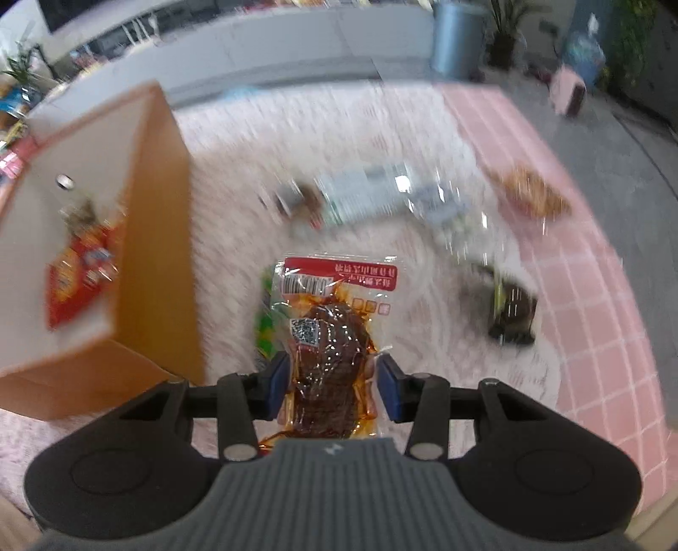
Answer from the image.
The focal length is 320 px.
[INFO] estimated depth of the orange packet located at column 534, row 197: 27.3 centimetres.
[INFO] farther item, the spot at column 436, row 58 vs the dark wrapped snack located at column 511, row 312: The spot at column 436, row 58.
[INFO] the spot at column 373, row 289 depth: 15.1 centimetres.
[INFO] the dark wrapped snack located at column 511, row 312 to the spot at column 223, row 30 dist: 167.0 centimetres.
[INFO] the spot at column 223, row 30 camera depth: 108.4 centimetres.
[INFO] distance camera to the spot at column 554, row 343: 22.3 centimetres.
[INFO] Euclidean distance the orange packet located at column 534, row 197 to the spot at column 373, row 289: 24.3 centimetres.
